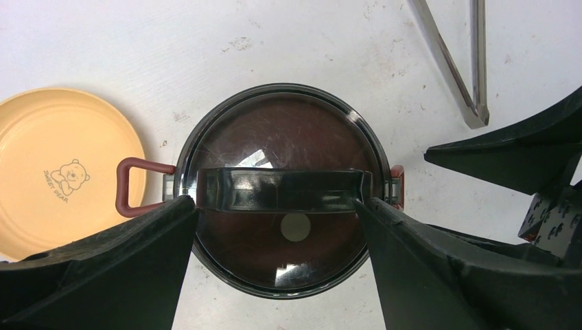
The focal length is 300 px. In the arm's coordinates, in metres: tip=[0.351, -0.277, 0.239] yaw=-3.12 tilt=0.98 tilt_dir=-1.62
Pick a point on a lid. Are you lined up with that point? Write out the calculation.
Lid: at (283, 126)
Spot straight below the gripper: (279, 202)
Offset right in the image ≈ 0.004 m
Offset up in the image ≈ 0.046 m
Image right, in the arm's axes = (cos(yaw), sin(yaw)) = (cos(-3.12), sin(-3.12)) = (-1.000, -0.022)
Image up, in the arm's axes = (-sin(yaw), cos(yaw)) = (0.022, -1.000)
Move = offset right * image right + offset up * image up = 0.004 * (-1.000, -0.022) + 0.046 * (0.022, -1.000) = (-0.003, -0.046) m
New position = tip + move = (0.351, -0.277) + (-0.003, -0.046) = (0.348, -0.323) m
Length of the move = sqrt((-0.003)^2 + (-0.046)^2) = 0.046 m
Lined up (within 0.02 m)? 0.046 >= 0.02, so no
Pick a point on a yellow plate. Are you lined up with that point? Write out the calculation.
Yellow plate: at (67, 135)
Spot straight below the gripper: (279, 202)
Offset right in the image ≈ -0.242 m
Offset up in the image ≈ 0.071 m
Image right, in the arm's axes = (cos(yaw), sin(yaw)) = (cos(-3.12), sin(-3.12)) = (-1.000, -0.022)
Image up, in the arm's axes = (-sin(yaw), cos(yaw)) = (0.022, -1.000)
Move = offset right * image right + offset up * image up = -0.242 * (-1.000, -0.022) + 0.071 * (0.022, -1.000) = (0.244, -0.066) m
New position = tip + move = (0.351, -0.277) + (0.244, -0.066) = (0.595, -0.343) m
Length of the move = sqrt(0.244^2 + (-0.066)^2) = 0.253 m
Lined up (within 0.02 m)? 0.253 >= 0.02, so no
